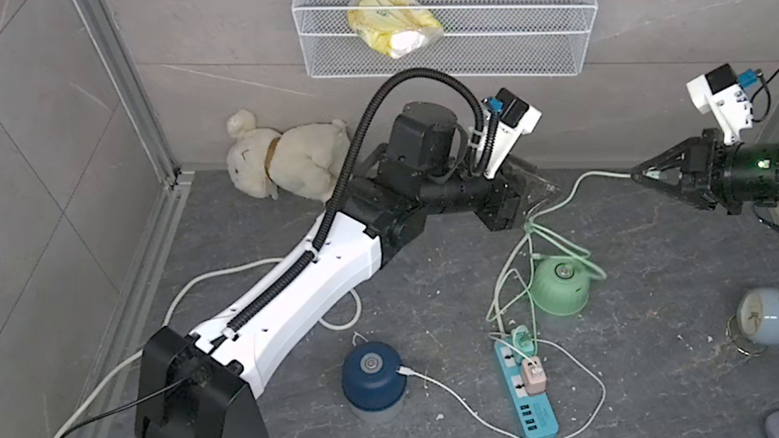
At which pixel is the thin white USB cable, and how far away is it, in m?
(599, 380), 0.939 m
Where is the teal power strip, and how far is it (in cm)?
(536, 420), 87.6 cm
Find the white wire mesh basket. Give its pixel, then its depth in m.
(484, 27), 0.906 m
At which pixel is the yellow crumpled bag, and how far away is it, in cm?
(388, 18), 86.6 cm
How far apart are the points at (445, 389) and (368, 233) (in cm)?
35.6
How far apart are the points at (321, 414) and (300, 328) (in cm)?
43.0
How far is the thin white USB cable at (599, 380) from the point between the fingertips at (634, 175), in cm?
38.5
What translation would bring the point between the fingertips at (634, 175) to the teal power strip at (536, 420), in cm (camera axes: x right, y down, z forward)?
-7.8, 33.4, 18.4
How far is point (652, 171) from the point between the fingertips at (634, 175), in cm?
2.2
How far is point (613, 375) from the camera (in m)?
0.954
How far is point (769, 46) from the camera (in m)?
1.065
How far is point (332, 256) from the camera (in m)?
0.551
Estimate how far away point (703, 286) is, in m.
1.058
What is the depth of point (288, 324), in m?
0.511
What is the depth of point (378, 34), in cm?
86.4
